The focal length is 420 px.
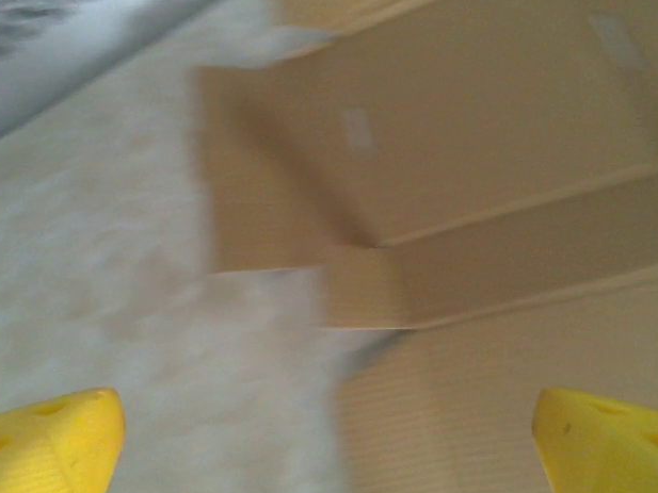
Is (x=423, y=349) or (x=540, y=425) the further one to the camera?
(x=423, y=349)

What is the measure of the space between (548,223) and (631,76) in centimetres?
9.1

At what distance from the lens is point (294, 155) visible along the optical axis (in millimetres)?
269

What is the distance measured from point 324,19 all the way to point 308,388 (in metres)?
0.23

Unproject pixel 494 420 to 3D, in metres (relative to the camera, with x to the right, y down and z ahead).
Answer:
(0.078, 0.083, 0.197)

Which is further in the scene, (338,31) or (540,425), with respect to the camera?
(338,31)

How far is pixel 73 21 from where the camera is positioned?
1.087 feet

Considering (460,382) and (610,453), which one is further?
(460,382)

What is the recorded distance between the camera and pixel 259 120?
28.0cm

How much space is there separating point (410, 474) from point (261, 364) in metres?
0.10

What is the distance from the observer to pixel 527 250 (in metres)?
0.21

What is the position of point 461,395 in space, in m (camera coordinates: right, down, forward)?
(0.065, 0.073, 0.204)

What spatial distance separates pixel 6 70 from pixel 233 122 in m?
0.23

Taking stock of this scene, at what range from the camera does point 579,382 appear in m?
0.19

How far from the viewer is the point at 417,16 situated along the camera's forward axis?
0.27m

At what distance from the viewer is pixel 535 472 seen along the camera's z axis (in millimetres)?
188

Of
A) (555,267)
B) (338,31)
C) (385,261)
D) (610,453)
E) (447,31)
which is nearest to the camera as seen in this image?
(610,453)

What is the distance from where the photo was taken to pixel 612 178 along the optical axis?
0.21m

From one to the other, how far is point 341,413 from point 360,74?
0.676ft

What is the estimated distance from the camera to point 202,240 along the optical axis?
0.28 metres

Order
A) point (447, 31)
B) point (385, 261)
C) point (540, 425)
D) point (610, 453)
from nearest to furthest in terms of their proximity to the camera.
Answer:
1. point (610, 453)
2. point (540, 425)
3. point (385, 261)
4. point (447, 31)

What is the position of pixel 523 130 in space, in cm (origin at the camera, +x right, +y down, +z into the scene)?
(10.6, -6.3, 22.9)

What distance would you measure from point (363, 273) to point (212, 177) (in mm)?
107
